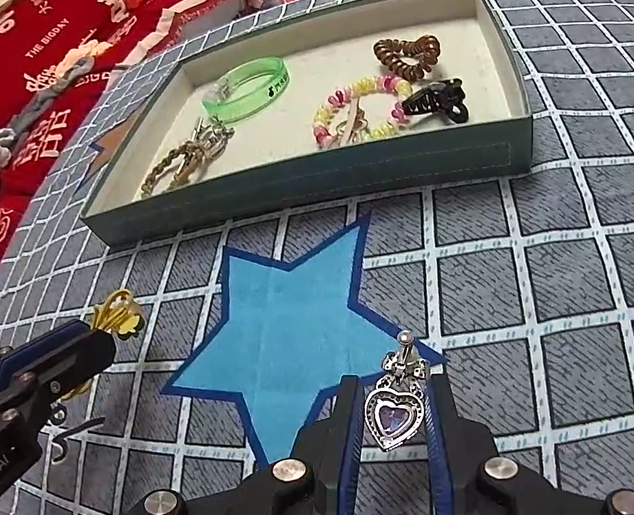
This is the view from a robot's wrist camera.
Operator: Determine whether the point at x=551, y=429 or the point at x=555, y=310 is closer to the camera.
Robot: point at x=551, y=429
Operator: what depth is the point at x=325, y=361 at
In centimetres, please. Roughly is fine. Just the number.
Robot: 17
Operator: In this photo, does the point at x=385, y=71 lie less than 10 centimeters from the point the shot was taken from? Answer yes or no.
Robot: no
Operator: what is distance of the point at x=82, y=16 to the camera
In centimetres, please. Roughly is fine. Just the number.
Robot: 158
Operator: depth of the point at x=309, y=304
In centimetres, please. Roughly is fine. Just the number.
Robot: 19
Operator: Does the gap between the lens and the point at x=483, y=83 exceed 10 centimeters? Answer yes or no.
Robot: yes
